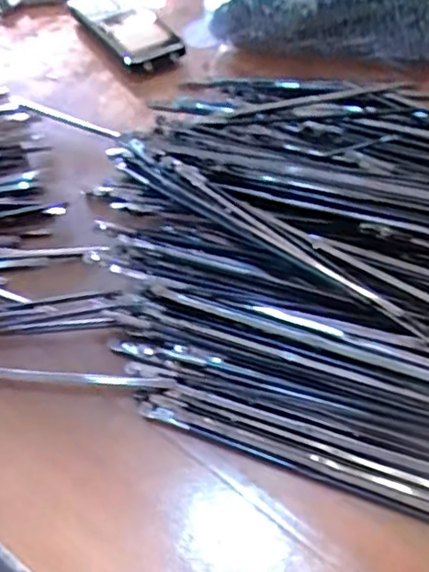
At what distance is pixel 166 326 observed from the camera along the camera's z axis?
0.32 meters

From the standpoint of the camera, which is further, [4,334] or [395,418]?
[4,334]

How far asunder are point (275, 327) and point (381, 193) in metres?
0.10

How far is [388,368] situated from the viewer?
28.2cm

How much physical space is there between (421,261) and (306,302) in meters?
0.07

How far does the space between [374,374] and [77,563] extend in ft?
0.53

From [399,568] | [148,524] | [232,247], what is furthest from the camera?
[232,247]

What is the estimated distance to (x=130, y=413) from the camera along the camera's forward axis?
298mm

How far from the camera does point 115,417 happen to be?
298 millimetres

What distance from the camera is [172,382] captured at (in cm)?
29.9

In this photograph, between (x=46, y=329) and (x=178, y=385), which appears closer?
(x=178, y=385)

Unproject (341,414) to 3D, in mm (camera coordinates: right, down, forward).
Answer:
(62, 63, 277)

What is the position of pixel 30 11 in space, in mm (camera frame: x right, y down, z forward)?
(-160, -240, 580)

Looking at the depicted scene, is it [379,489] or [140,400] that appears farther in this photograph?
[140,400]

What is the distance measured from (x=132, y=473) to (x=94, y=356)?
7.2 centimetres

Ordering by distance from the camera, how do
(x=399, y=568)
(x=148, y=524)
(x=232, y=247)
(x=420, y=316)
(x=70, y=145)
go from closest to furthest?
(x=399, y=568) → (x=148, y=524) → (x=420, y=316) → (x=232, y=247) → (x=70, y=145)

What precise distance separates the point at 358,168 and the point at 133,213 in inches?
5.05

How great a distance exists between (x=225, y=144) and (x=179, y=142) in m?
0.03

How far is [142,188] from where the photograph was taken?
34.8 centimetres

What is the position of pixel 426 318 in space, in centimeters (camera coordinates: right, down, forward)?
(10.9, 1.7, 29.1)

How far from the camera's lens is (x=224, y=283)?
32.1cm

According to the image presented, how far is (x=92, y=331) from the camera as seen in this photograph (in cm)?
32.7

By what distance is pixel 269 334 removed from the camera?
0.995 ft
